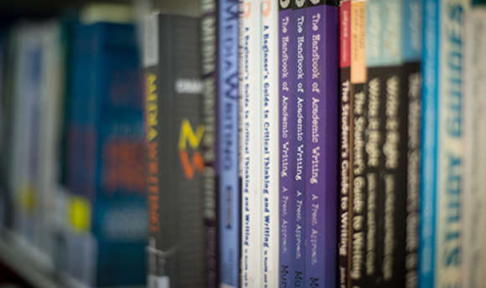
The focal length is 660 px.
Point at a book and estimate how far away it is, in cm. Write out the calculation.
Position in the image: (32, 140)
Edges: (35, 24), (35, 260)
Apparent span = 260 − 24 = 236 px
Actual span ≈ 23.5 cm
Depth = focal length × actual span / apparent span = 660 × 23.5 / 236 = 65.7 cm
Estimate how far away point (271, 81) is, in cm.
43.5
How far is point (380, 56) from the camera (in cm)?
41.4
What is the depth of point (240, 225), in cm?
45.1
